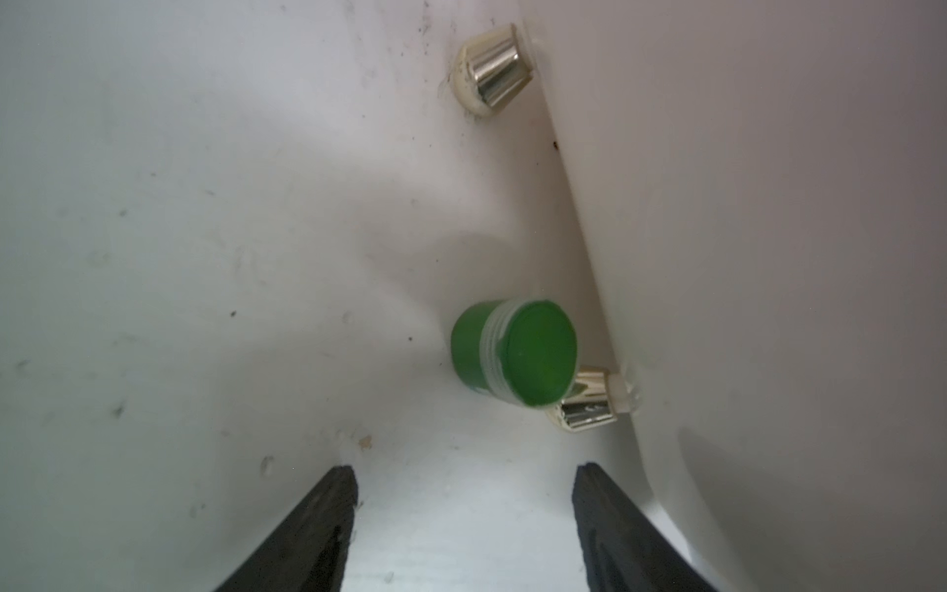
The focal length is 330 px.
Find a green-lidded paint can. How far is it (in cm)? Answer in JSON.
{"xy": [514, 344], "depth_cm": 9.6}
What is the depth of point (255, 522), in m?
0.091
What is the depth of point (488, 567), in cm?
12.3
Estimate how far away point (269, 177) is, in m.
0.098
